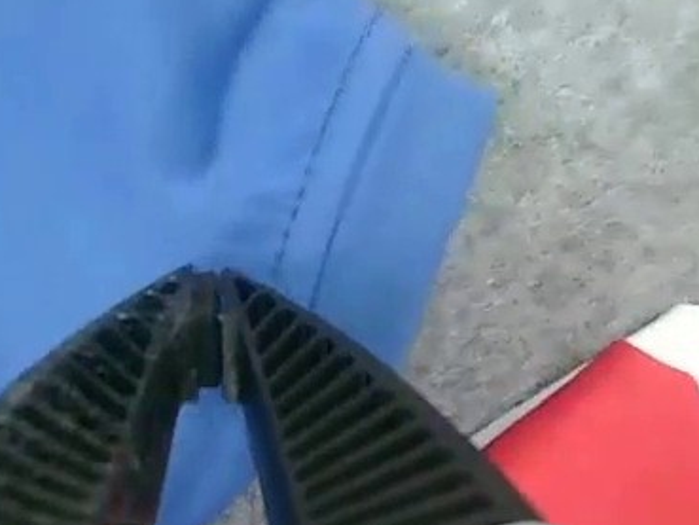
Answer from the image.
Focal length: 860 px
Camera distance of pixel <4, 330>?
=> around 13.8 cm
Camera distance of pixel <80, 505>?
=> around 8.7 cm
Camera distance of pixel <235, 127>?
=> around 13.4 cm
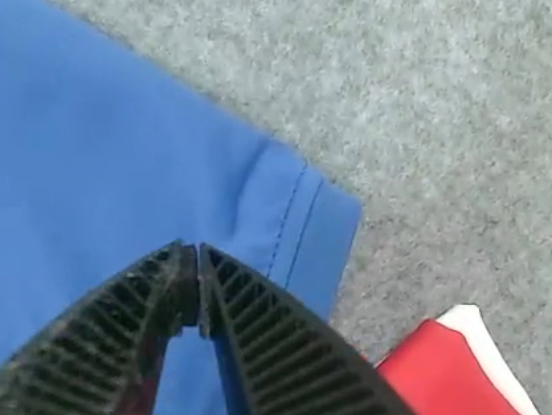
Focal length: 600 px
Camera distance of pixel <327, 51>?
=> around 21.2 cm
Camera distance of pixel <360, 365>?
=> around 9.7 cm
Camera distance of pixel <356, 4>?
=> around 21.2 cm
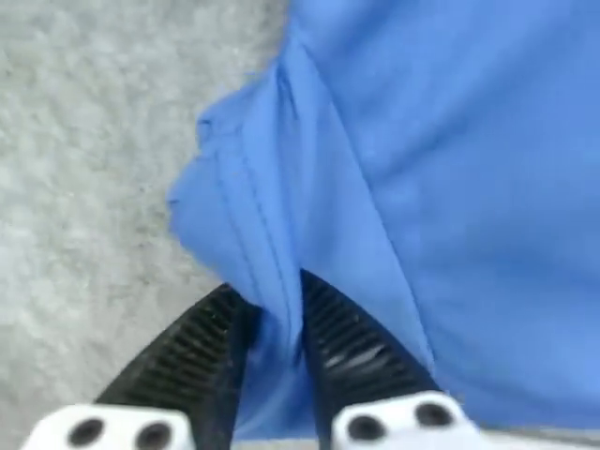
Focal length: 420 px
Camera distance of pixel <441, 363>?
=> around 14.3 cm
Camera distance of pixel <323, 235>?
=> around 12.3 cm
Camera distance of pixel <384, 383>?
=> around 8.6 cm
